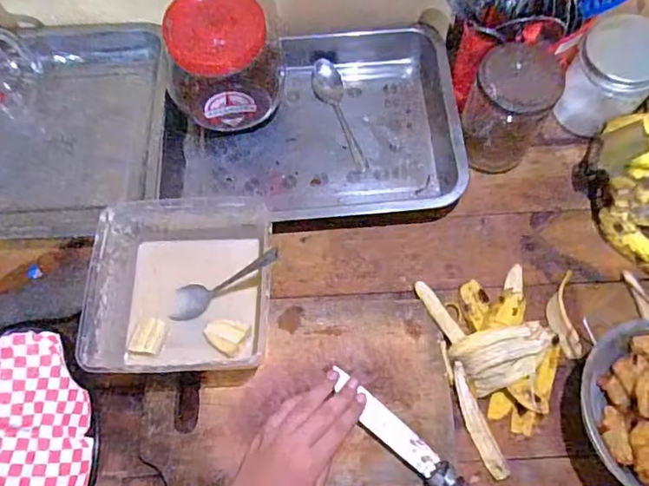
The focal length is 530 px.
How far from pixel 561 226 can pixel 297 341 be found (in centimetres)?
31.9

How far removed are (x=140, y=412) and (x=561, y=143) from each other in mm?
551

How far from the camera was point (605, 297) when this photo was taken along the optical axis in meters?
0.558

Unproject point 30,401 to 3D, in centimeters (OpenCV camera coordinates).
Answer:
(-29.8, 16.1, 53.4)

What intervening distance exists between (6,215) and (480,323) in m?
0.543

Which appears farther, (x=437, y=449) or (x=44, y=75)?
(x=44, y=75)

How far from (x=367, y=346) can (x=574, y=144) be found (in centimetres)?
34.5

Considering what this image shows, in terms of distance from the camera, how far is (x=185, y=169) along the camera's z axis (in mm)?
625

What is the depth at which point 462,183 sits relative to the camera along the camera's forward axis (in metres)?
0.554

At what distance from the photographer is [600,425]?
1.517 feet

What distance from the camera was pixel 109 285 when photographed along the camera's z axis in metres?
0.514

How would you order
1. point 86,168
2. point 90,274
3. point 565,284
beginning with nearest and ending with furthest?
point 90,274
point 565,284
point 86,168

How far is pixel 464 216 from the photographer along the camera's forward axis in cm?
59.1

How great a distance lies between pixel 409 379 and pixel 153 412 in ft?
0.831

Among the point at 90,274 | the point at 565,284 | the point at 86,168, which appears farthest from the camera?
the point at 86,168

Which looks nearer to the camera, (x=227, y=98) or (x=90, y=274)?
(x=90, y=274)

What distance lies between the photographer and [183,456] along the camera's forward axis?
0.497m

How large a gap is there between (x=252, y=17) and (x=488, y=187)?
0.318 metres

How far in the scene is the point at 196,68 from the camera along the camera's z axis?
541 mm

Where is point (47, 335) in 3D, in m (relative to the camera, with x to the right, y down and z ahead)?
(-0.278, 0.093, 0.528)

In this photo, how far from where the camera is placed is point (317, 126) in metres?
0.641

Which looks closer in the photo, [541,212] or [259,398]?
[259,398]

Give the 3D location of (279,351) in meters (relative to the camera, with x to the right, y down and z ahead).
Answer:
(-0.045, 0.109, 0.532)
